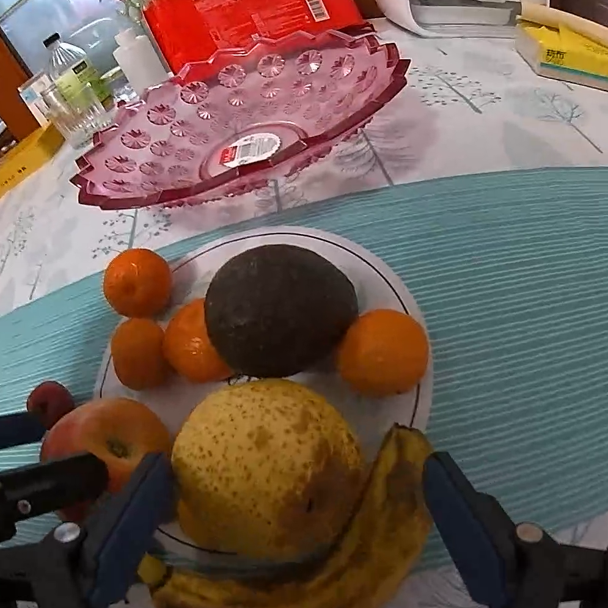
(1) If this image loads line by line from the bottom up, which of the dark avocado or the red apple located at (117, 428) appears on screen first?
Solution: The red apple.
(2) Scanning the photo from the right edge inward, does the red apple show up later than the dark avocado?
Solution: Yes.
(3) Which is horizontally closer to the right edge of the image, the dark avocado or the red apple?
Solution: The dark avocado.
